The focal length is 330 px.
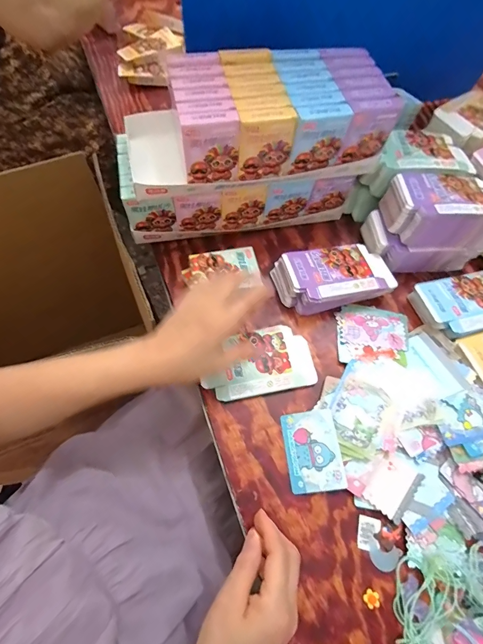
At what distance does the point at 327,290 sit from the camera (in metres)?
0.449

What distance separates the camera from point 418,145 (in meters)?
0.484

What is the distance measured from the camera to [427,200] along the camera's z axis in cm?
44.2

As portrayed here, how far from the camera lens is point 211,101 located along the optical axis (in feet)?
1.224

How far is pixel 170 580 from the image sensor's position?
344 millimetres

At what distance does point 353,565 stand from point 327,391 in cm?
18.7

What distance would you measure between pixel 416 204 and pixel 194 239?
1.049 ft

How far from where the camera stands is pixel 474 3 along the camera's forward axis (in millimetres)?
580

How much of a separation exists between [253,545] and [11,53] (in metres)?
0.855

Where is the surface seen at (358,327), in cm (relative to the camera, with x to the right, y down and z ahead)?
(16.5, 0.8, 46.6)

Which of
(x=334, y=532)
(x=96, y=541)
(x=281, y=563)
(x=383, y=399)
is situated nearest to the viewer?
(x=281, y=563)

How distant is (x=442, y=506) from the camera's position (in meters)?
0.366

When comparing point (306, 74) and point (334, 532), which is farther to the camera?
point (306, 74)

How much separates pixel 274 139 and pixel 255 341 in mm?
249

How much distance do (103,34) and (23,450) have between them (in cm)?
95.4

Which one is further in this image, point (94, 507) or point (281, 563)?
point (94, 507)

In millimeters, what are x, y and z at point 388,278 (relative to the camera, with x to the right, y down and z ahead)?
(208, -61, 467)

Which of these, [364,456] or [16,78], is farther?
[16,78]

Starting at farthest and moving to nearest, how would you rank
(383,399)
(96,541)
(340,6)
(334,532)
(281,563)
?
1. (340,6)
2. (383,399)
3. (334,532)
4. (96,541)
5. (281,563)

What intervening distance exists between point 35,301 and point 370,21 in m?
0.888

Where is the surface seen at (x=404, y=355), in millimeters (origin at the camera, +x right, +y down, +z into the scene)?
(218, 44, 441)

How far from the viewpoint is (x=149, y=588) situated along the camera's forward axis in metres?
0.323

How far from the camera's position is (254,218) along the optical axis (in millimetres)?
509
